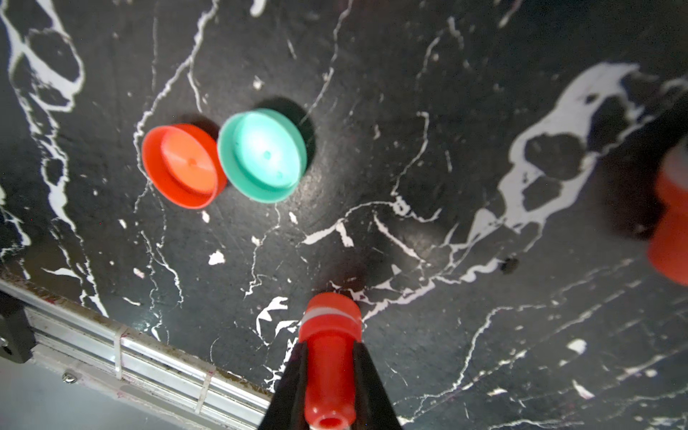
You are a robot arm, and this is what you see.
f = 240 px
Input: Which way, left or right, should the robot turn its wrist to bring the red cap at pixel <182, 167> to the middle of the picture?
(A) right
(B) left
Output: B
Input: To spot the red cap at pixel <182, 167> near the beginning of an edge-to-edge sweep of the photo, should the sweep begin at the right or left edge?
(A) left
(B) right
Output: A
